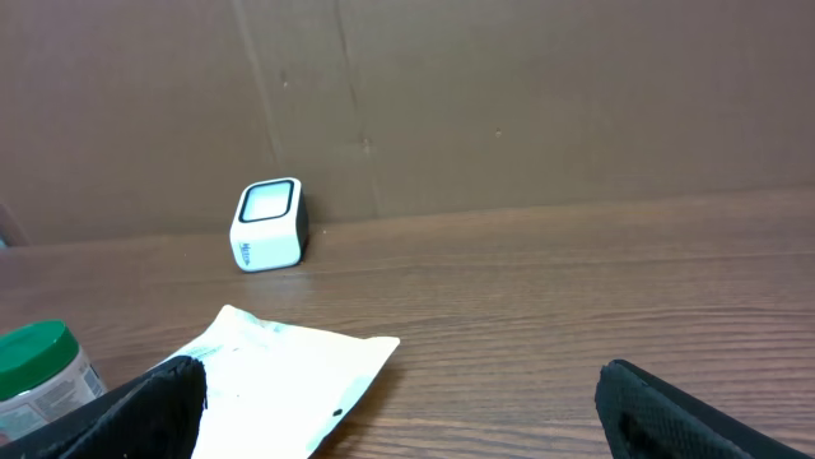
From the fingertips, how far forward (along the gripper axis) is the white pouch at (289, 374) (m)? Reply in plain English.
The white pouch at (289, 374) lies ahead of the gripper tips, along the gripper axis, by 0.180 metres.
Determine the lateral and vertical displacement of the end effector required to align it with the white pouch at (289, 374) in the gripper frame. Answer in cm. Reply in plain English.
The in-plane displacement from the gripper axis to the white pouch at (289, 374) amounts to 9.3 centimetres to the left and 17.3 centimetres down.
